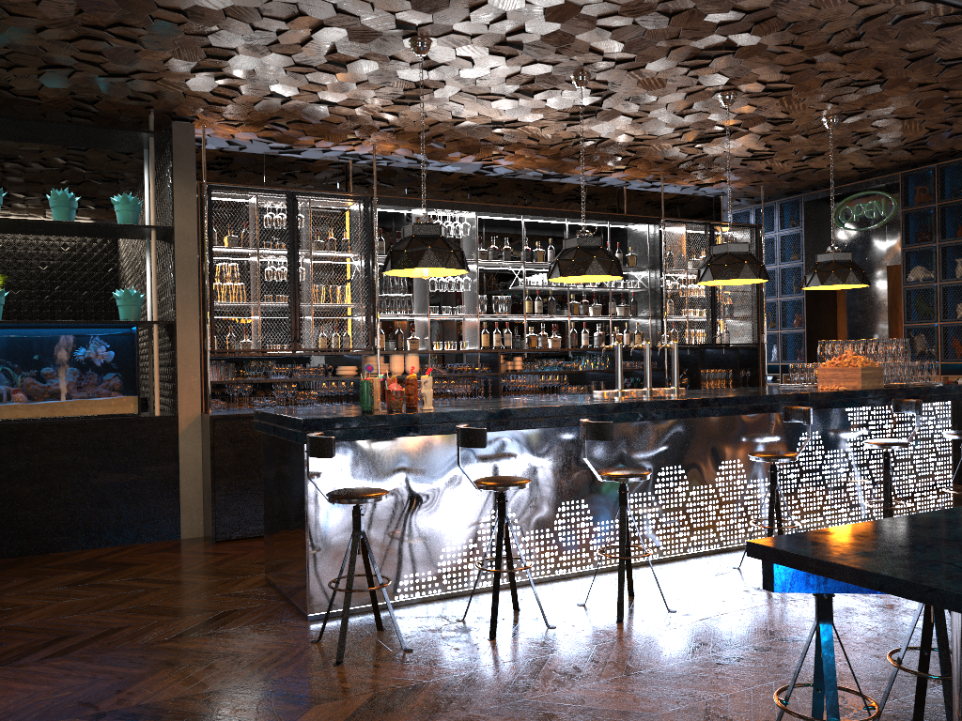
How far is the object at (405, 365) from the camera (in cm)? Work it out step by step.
Opposite edges: (389, 363), (419, 363)
True size ≈ 30.2 cm
Apparent size = 419 - 389 = 30 px
Focal length ≈ 830 px
Depth = focal length × true size / apparent size = 830 × 30.2 / 30 = 835.5 cm
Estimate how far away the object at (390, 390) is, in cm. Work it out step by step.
Opposite edges: (395, 375), (388, 412)
True size ≈ 24.6 cm
Apparent size = √((395 - 388)² + (412 - 375)²) = 38 px
Depth = focal length × true size / apparent size = 830 × 24.6 / 38 = 537.3 cm
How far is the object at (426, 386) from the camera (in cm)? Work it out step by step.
Opposite edges: (428, 367), (428, 410)
True size ≈ 27.0 cm
Apparent size = 410 - 367 = 43 px
Depth = focal length × true size / apparent size = 830 × 27.0 / 43 = 521.2 cm
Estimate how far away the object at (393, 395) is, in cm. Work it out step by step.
Opposite edges: (394, 377), (395, 412)
True size ≈ 22.3 cm
Apparent size = √((395 - 394)² + (412 - 377)²) = 35 px
Depth = focal length × true size / apparent size = 830 × 22.3 / 35 = 528.8 cm
